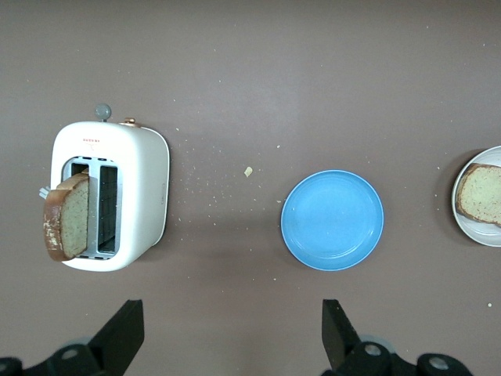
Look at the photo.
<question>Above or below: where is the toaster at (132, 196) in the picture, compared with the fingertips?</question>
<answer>Above.</answer>
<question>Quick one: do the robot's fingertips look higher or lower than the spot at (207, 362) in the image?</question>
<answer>Higher.</answer>
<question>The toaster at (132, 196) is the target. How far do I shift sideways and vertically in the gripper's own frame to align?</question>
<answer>6.5 inches left; 1.2 inches up.</answer>
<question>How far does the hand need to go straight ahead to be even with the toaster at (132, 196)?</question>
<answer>10.9 inches.</answer>
